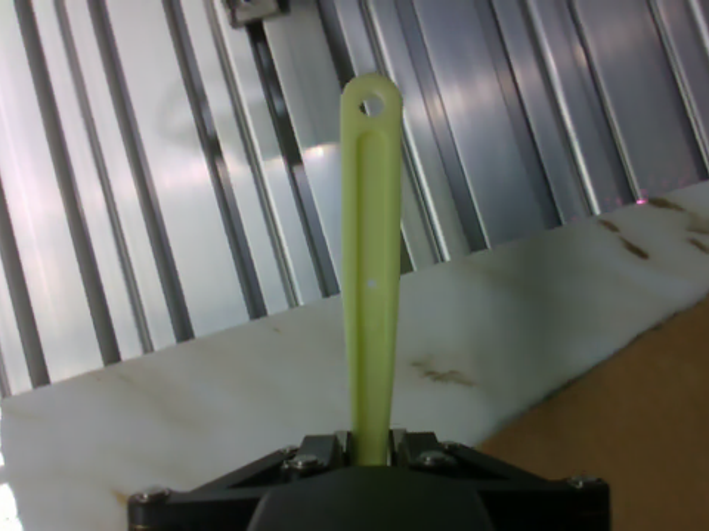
Based on this photo, what's the distance between point (584, 403) and point (585, 195)? Give it in centimetres. Just the number. 10.4
please estimate depth for point (622, 80)
Give it in centimetres. Just the number. 33.8
What's the distance to point (257, 192) from the camera position? Give it in centimetres. Just the number. 35.3
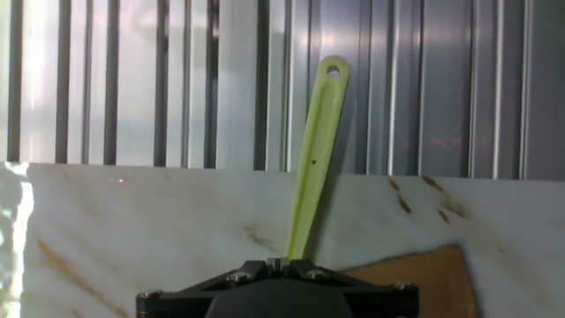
Based on this photo, what's the distance between point (523, 192) and point (75, 263)? Give it in centimetres. Just the number. 35.3
please estimate depth for point (184, 92)
Give it in centimetres. Just the number. 31.6
What's the distance to point (523, 192) from the camera position? Give it in centimetres. Just the number. 30.5
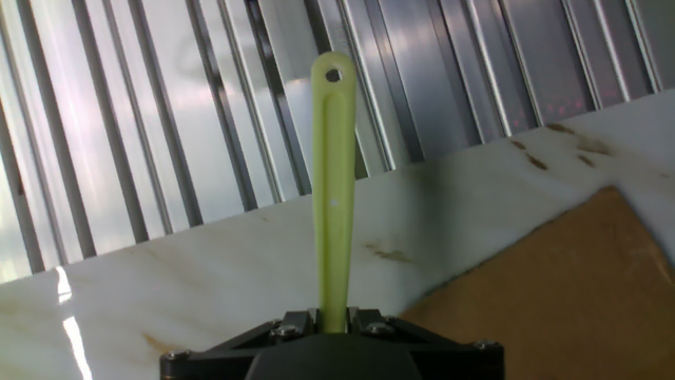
Based on this photo, what's the distance between point (184, 225) and point (658, 196)? Give it in centimetres. Just the number. 31.6
please estimate depth for point (658, 196)
Give it in centimetres. Just the number. 31.0
What's the distance to point (512, 181) from the camera position? Give it in centimetres. Just the number. 31.6
